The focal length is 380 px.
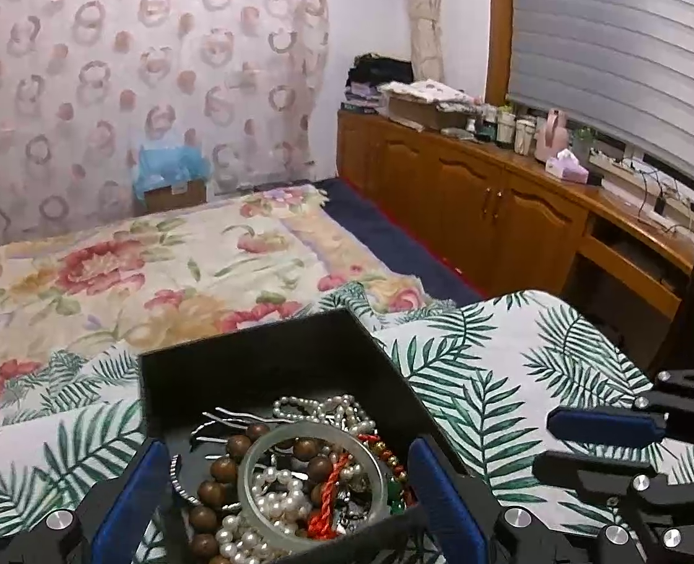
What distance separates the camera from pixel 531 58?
4.807 feet

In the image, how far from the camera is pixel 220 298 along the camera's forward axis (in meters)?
0.796

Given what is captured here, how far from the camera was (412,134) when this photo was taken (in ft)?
5.489

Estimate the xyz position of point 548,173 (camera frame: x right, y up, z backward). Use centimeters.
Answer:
(75.1, 42.4, -123.7)

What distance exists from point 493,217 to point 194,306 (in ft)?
3.748

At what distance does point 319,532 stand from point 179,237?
1.049 meters

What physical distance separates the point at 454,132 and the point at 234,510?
5.536ft

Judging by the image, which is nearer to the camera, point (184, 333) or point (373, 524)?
point (373, 524)

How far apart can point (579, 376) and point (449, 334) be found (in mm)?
129

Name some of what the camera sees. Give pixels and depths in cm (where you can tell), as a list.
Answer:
- fern-print cloth [476, 355]: 29.3 cm
- jade bangle [312, 488]

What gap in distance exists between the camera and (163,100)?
158.2 centimetres

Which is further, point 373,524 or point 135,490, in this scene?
point 373,524

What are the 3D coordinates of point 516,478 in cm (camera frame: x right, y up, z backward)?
(11.1, -11.6, -19.9)

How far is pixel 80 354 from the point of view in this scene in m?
0.583

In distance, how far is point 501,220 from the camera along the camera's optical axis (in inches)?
53.79

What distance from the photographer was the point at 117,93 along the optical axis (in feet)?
4.668

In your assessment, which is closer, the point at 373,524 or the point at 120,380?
the point at 373,524

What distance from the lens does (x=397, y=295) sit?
0.860m
